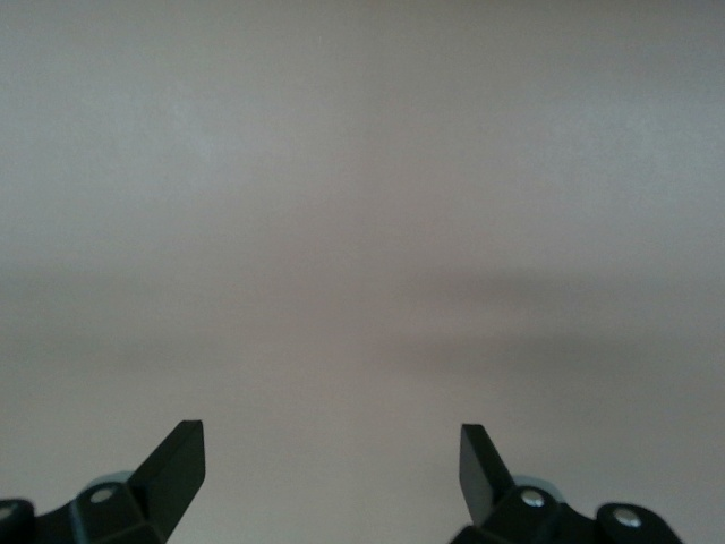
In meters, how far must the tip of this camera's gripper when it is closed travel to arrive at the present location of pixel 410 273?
0.33

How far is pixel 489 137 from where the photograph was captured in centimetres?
45.6

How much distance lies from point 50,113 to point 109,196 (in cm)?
10.1

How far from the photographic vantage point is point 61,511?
10.5cm

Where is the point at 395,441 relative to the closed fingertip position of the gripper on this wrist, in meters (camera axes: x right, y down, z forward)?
(0.047, 0.138, 0.353)

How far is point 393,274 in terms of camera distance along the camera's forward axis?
0.48m

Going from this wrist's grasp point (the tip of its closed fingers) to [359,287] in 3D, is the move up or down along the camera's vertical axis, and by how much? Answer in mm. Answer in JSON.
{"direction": "up", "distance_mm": 45}

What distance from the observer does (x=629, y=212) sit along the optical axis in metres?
0.47

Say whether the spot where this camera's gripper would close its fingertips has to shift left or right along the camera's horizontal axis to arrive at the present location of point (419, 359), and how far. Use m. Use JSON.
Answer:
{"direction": "right", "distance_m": 0.072}

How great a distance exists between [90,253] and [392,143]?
35.2 cm

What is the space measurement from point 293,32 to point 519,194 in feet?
0.94

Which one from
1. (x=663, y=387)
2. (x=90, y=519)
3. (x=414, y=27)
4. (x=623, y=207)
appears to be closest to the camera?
(x=90, y=519)

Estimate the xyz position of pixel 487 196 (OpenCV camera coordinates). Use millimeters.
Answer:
(130, -82, 467)

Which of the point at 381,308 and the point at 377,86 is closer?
the point at 377,86

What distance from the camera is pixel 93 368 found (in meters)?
0.50

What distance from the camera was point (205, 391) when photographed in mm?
508

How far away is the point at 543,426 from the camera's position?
512mm

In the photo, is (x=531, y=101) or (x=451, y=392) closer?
(x=531, y=101)

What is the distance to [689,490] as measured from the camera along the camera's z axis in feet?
1.72

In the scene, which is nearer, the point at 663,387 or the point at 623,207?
the point at 623,207

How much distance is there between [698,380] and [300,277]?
0.47 m

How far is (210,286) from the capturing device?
0.49 meters

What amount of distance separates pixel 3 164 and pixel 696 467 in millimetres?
858

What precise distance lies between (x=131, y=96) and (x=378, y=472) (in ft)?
1.64

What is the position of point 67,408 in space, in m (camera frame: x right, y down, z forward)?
(-0.352, 0.159, 0.513)

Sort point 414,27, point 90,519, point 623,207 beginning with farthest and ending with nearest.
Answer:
point 623,207 > point 414,27 > point 90,519

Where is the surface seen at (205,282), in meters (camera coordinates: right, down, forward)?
(-0.177, 0.010, 0.485)
